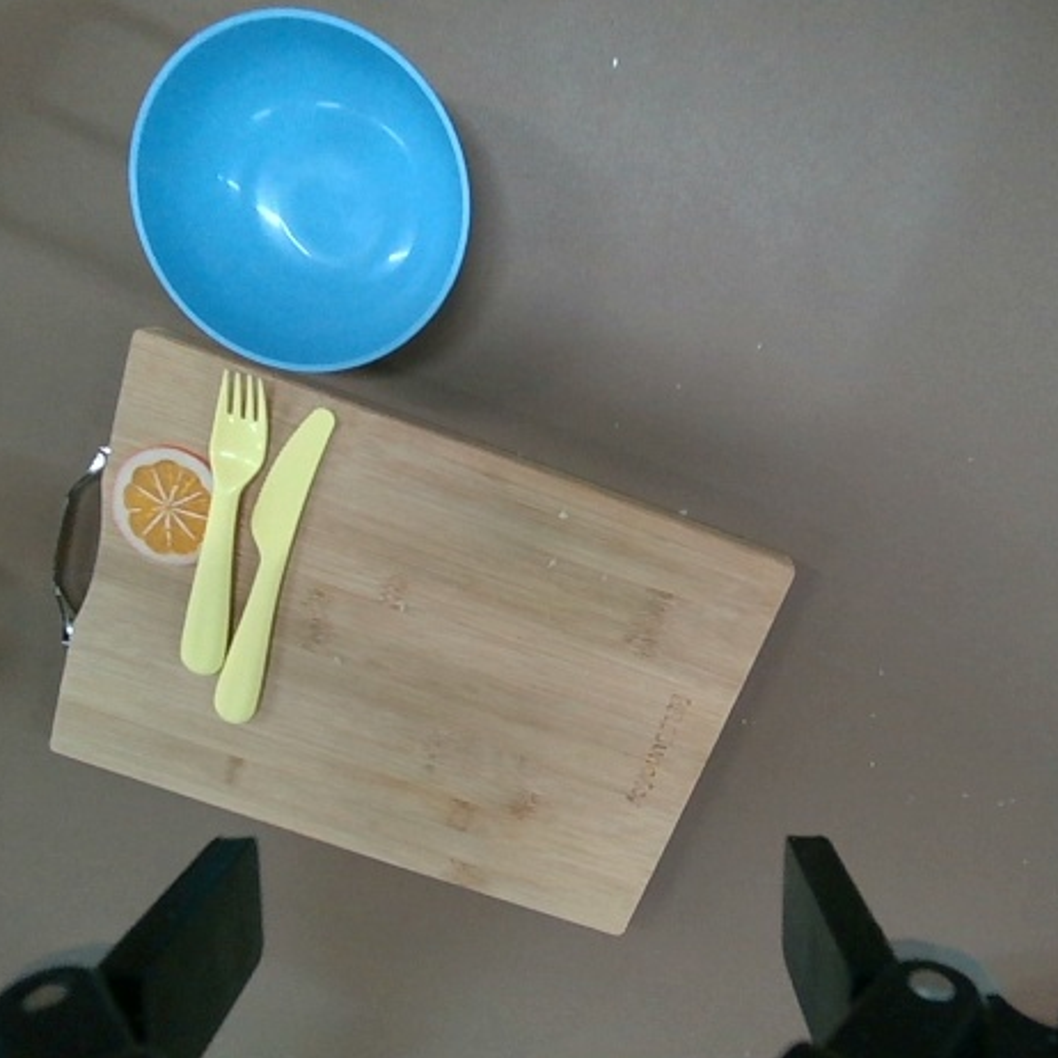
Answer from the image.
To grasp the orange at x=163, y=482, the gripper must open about 1.8 in.
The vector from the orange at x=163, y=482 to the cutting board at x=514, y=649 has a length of 7.3 in.
